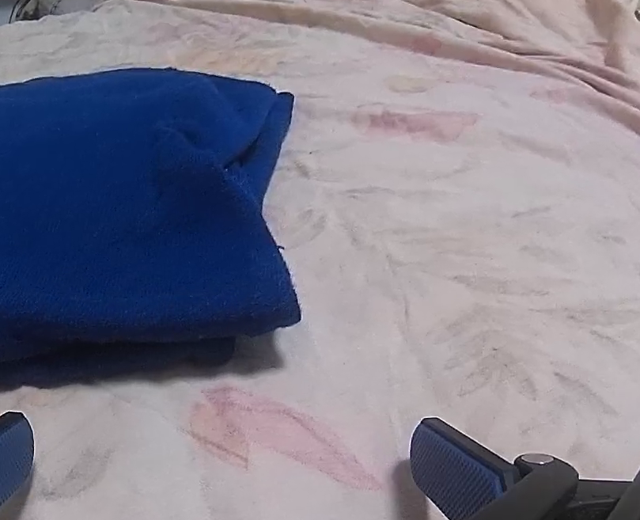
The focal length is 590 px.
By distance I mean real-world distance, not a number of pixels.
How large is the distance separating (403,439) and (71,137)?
20.3 centimetres

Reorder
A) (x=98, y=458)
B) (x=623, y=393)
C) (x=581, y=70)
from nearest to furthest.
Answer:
(x=98, y=458)
(x=623, y=393)
(x=581, y=70)

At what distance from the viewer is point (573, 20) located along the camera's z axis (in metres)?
0.583

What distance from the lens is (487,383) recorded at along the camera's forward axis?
18.4cm

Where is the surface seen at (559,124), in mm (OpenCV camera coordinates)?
(163, -90, 366)

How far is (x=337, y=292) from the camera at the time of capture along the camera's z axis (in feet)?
0.721

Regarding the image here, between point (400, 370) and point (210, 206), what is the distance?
0.292 feet

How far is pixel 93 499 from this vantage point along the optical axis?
141mm

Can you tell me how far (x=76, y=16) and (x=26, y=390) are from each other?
0.609 metres

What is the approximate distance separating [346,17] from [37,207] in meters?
0.401

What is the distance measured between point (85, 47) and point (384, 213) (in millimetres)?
385

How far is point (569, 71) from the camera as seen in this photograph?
432 mm

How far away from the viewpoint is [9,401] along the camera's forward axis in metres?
0.165

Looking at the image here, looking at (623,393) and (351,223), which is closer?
(623,393)

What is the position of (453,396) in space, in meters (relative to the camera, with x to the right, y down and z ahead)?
(0.043, 0.042, 0.180)

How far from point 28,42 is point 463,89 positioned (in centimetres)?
44.3

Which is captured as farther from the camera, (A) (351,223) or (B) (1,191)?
(A) (351,223)

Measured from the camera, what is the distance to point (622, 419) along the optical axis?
0.565 feet

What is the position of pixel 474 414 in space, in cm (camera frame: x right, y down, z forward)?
(4.9, 4.7, 17.4)

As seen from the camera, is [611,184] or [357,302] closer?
[357,302]

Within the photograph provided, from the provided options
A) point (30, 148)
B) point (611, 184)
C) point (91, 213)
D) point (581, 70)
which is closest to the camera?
point (91, 213)

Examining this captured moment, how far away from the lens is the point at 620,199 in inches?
11.74

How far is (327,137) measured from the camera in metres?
0.332
